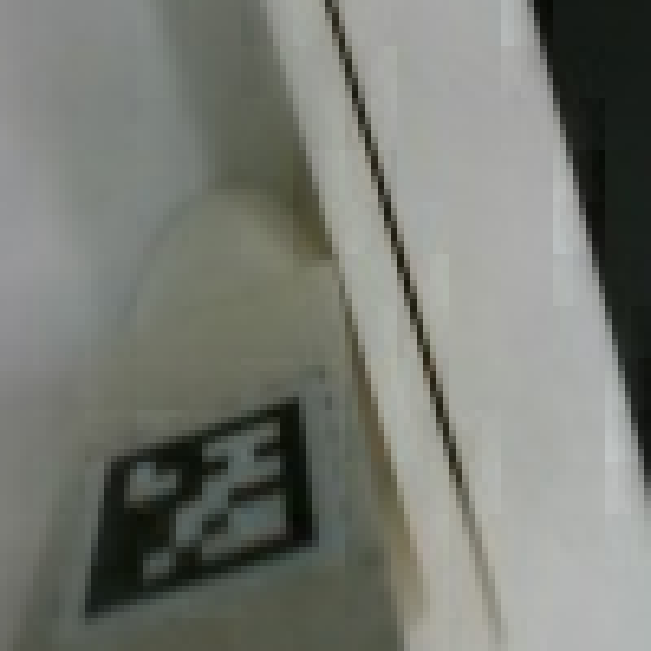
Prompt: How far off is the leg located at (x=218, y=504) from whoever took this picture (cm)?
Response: around 9.3 centimeters

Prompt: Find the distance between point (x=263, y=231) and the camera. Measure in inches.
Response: around 5.4 inches

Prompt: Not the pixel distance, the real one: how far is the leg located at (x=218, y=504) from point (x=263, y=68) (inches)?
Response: around 2.3 inches

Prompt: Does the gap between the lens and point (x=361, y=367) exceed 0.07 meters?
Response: yes

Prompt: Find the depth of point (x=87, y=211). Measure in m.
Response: around 0.146 meters

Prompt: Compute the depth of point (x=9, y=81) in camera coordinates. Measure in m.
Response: around 0.142 meters

